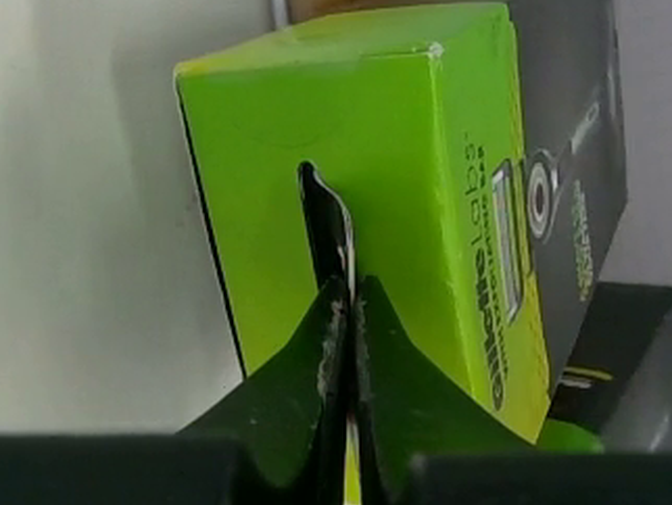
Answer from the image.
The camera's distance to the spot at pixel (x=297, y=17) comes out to 9.0in.
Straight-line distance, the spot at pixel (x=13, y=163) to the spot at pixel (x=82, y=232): 0.9in.
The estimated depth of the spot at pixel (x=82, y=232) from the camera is 7.4in.
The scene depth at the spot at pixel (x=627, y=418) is 12.7in.
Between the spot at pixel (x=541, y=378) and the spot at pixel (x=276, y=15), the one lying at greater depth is the spot at pixel (x=276, y=15).
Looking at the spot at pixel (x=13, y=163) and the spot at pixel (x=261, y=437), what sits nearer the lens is the spot at pixel (x=261, y=437).
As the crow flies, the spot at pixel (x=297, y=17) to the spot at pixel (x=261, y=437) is 6.7in.
